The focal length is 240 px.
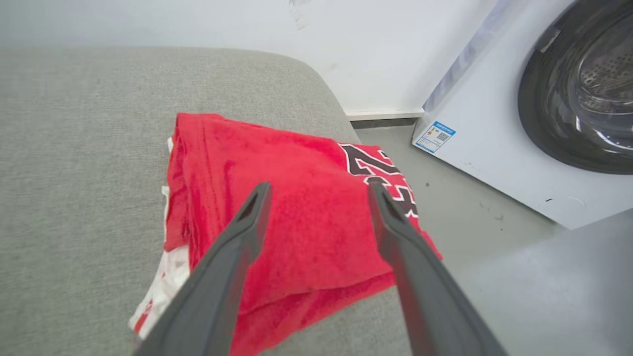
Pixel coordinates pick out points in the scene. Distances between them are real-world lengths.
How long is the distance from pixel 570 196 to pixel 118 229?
3.858ft

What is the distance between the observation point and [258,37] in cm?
49.2

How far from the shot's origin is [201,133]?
168mm

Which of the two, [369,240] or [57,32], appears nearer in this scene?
[369,240]

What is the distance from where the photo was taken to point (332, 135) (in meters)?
0.28

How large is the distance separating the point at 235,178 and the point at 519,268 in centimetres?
88.2

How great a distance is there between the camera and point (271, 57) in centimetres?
35.1

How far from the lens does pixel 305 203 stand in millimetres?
173

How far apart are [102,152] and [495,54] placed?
74.9cm

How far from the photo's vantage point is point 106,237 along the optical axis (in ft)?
0.51

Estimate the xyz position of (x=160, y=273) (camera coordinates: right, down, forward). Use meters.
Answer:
(-0.096, 0.061, 0.148)

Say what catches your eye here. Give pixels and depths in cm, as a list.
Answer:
- white washing machine [494, 163]: 77.7 cm

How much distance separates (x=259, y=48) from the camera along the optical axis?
0.51m

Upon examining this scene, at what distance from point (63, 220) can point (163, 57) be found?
0.698 ft

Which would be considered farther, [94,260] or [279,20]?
[279,20]

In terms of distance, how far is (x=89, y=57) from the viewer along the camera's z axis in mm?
250

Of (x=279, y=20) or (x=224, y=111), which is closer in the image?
(x=224, y=111)

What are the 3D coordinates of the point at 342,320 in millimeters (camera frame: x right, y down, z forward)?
(20, 105, 174)
